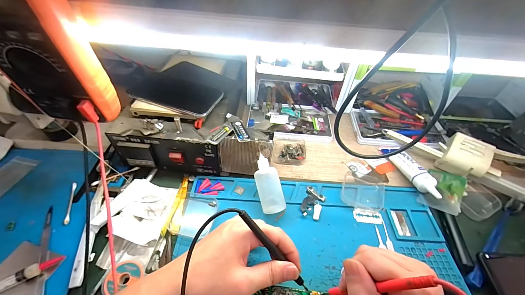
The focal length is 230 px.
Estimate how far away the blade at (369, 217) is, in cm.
34.6
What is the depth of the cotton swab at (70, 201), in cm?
33.7
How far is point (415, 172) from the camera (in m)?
0.385
